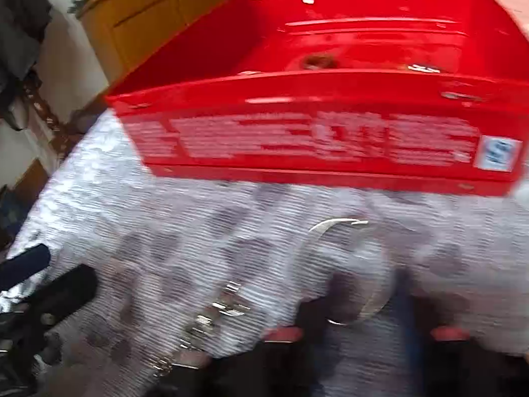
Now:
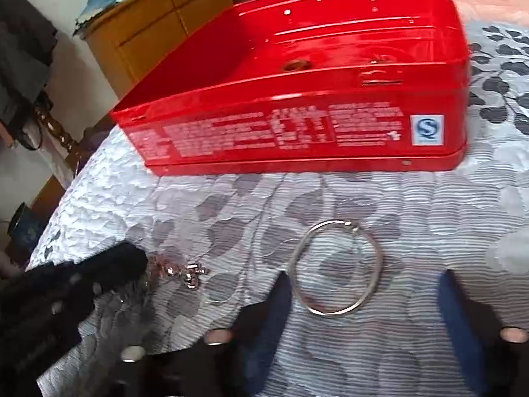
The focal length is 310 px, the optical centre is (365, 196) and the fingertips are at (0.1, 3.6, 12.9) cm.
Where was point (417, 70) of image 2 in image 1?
[505, 89]
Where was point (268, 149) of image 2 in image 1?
[302, 157]
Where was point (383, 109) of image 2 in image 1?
[456, 126]
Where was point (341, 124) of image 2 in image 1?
[403, 138]
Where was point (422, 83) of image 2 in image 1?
[508, 104]
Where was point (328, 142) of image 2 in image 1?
[381, 157]
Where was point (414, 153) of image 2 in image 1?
[477, 177]
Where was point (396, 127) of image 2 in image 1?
[465, 148]
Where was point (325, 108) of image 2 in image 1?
[389, 118]
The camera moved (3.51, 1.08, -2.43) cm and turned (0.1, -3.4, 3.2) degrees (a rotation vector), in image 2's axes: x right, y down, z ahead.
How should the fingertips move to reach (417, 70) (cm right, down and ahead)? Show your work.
Match in image 1: (505, 89)
Lens distortion: too large to triangulate
Depth ~ 12.6 cm
Right of the camera ~ 2.3 cm
Down from the camera ~ -5.5 cm
Offset = (right, down, depth) - fingertips = (2.3, -5.5, 12.6) - (0.1, 3.6, 12.9) = (2.2, -9.1, -0.3) cm
Between the fingers? no
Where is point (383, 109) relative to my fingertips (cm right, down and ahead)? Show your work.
Match in image 1: (456, 126)
Lens distortion: small
Corrected for the turn = (456, 126) rotated by (-0.1, 3.4, -3.2) degrees = (472, 120)
Parallax in x = 472 - 383 = 89 px
Pixels from centre = 472 - 365 = 107 px
Depth = (focal length * move right - pixels from centre * move ahead) / parallax = (310 * 3.51 - 107 * (-2.43)) / 89 = (1088.1 - (-260.01)) / 89 = 1348.11 / 89 = 15.1 cm
Right of the camera = (x - centre x) * depth / focal length = (383 - 365) * 15.1 / 310 = 0.9 cm
Down from the camera = (y - centre y) * depth / focal length = (109 - 196) * 15.1 / 310 = -4.2 cm
Offset = (right, down, depth) - fingertips = (0.9, -4.2, 15.1) - (0.1, 3.6, 12.9) = (0.8, -7.8, 2.2) cm
Between the fingers? no
